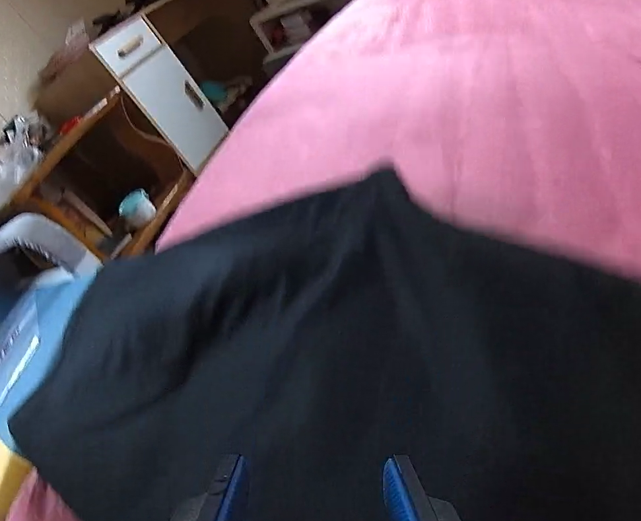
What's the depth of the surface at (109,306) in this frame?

I'd estimate 0.312 meters.

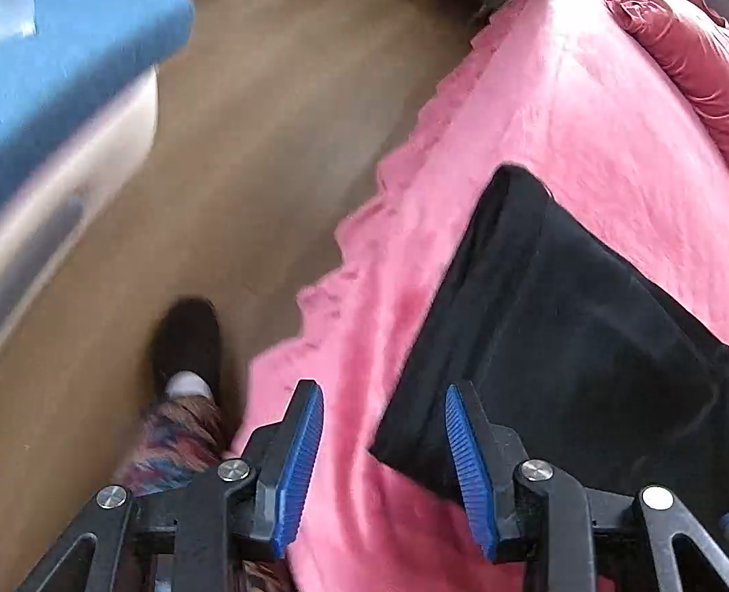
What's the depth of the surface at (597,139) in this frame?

I'd estimate 0.351 meters.

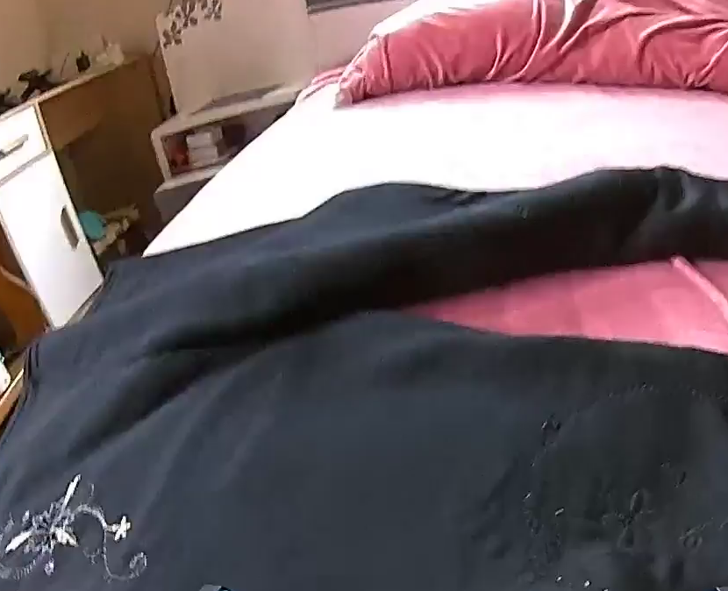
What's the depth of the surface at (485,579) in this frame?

I'd estimate 0.182 meters.

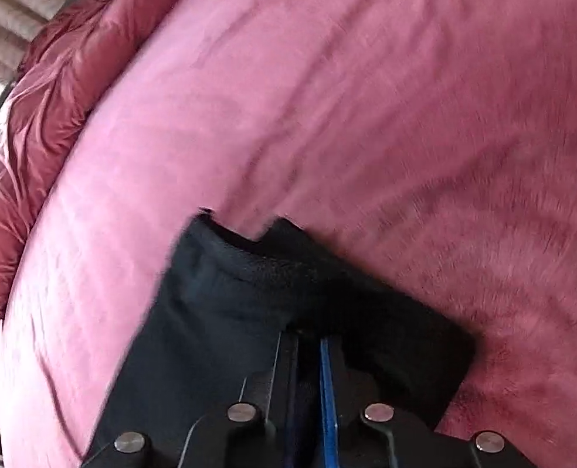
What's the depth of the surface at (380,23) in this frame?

I'd estimate 0.266 meters.

